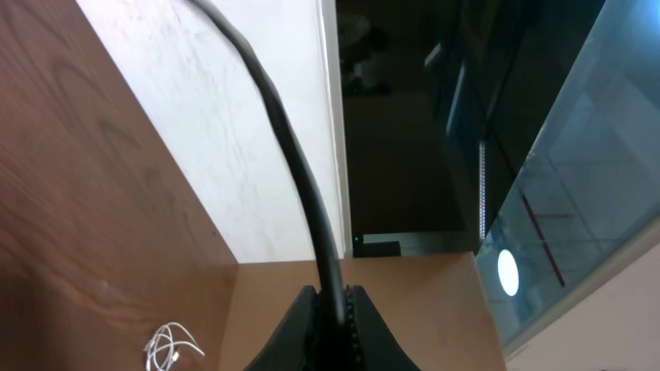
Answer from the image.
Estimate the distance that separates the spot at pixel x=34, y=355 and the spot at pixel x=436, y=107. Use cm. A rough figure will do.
approx. 86 cm

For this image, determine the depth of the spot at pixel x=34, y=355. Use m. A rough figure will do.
approx. 0.41 m

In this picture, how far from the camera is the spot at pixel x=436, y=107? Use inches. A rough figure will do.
approx. 33 in

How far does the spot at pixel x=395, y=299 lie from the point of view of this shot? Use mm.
approx. 997 mm

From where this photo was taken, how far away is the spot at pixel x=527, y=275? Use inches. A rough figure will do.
approx. 115 in

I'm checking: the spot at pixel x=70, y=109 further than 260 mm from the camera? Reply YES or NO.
YES

